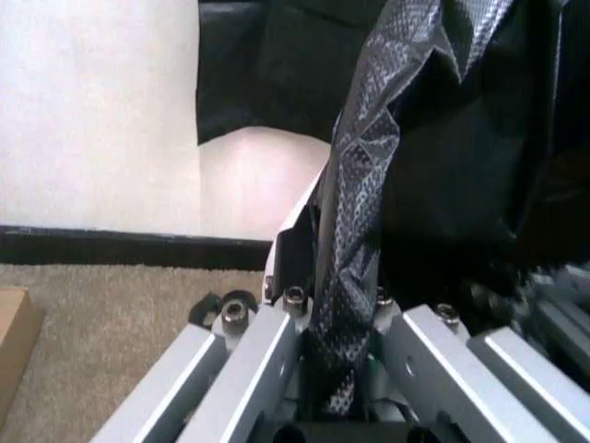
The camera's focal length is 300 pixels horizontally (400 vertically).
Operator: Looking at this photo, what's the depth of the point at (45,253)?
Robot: 0.427 m.
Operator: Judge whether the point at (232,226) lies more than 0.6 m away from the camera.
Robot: Nope.
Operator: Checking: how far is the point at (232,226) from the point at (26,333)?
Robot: 0.274 m.
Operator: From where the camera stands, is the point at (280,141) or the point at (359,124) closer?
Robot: The point at (359,124).
